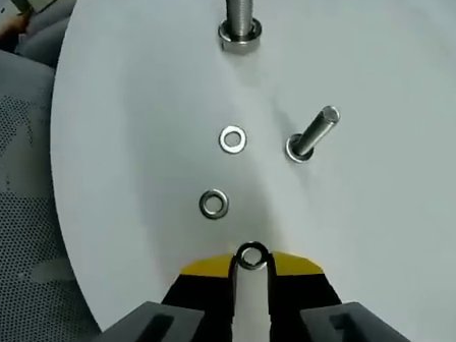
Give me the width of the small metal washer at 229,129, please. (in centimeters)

2

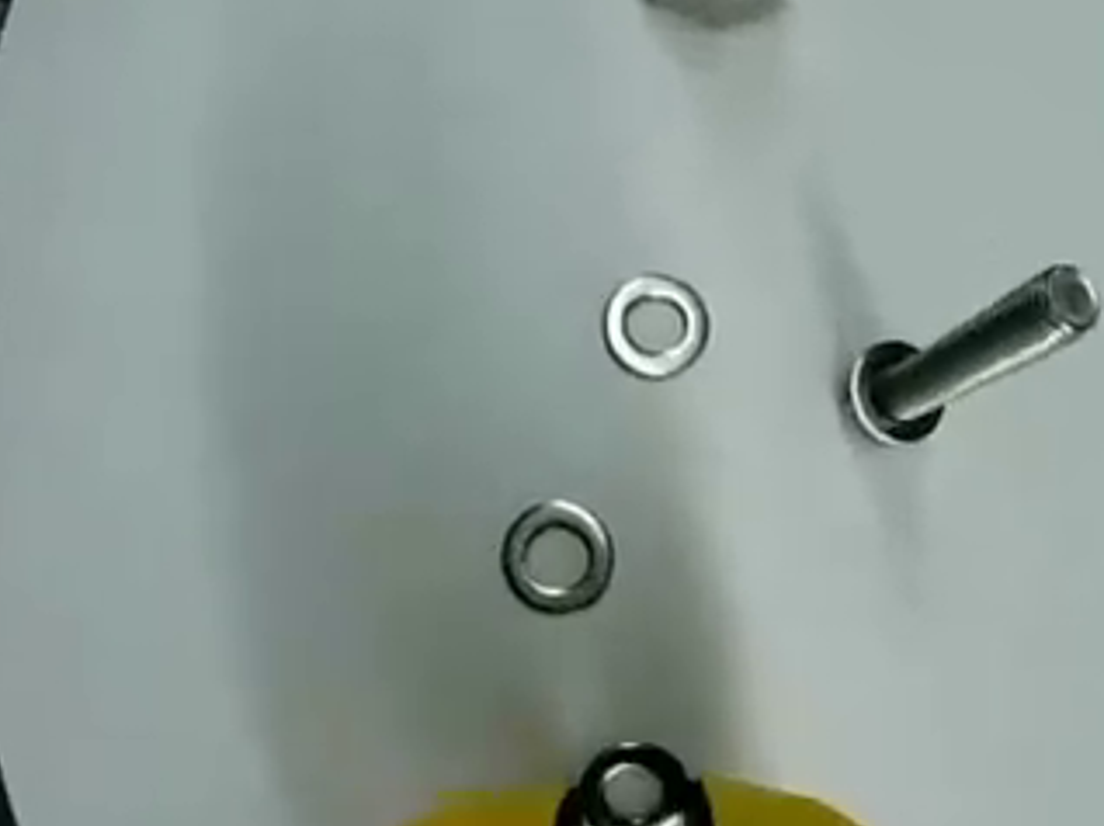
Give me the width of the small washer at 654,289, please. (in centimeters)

2

